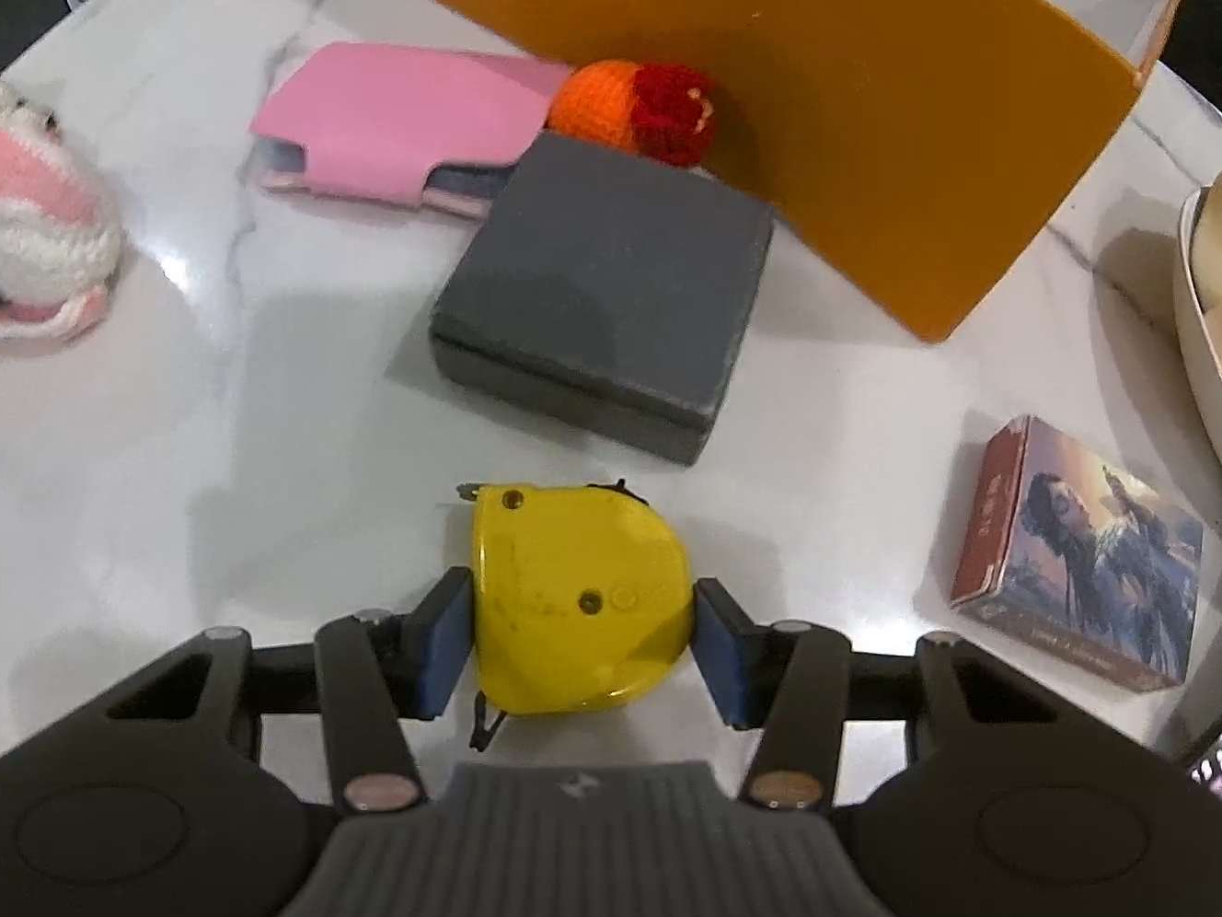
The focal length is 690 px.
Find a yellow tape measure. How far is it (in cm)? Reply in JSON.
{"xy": [575, 590], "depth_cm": 13.1}
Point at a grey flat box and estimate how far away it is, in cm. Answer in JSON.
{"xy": [606, 288], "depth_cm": 16.5}
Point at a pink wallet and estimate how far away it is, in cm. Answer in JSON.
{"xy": [405, 122], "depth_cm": 20.0}
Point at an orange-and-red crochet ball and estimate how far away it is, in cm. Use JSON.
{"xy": [642, 103], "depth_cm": 18.4}
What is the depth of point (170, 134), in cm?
23.0
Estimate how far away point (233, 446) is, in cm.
17.9
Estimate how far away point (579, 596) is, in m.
0.131
